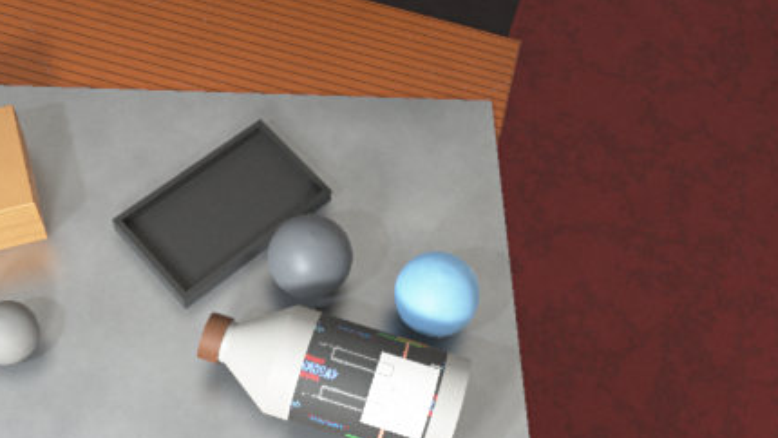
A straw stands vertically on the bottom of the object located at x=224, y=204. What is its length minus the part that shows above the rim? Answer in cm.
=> 1.0 cm
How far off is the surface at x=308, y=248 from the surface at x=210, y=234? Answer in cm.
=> 9.0 cm
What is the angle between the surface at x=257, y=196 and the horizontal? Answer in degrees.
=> 0 deg
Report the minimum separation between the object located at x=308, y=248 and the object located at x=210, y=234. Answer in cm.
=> 0.8 cm
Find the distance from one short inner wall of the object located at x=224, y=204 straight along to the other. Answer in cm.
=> 12.1 cm
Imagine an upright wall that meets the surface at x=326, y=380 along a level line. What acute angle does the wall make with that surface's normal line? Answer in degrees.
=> 28 deg
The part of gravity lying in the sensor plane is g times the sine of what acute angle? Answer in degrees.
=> 29 deg
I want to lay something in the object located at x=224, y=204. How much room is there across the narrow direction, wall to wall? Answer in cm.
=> 7.0 cm
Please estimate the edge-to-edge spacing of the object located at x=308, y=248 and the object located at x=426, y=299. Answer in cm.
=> 3.2 cm
